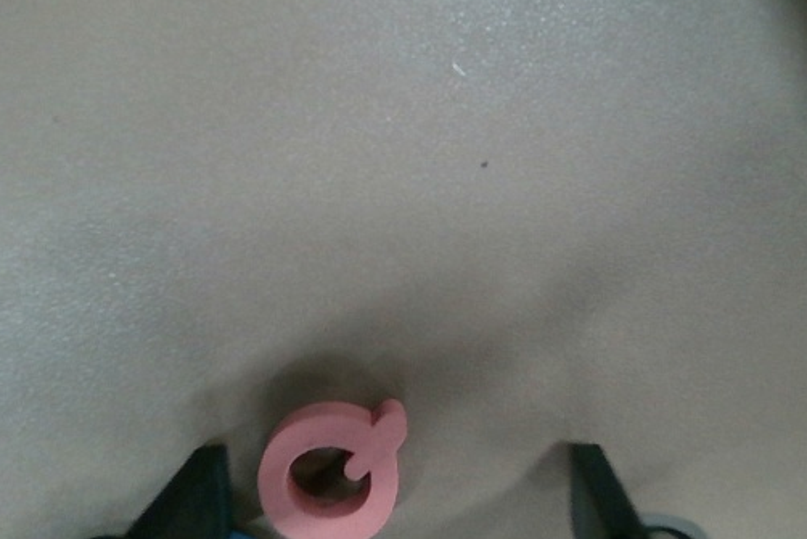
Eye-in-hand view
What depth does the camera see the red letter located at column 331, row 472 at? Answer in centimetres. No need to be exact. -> 15 centimeters
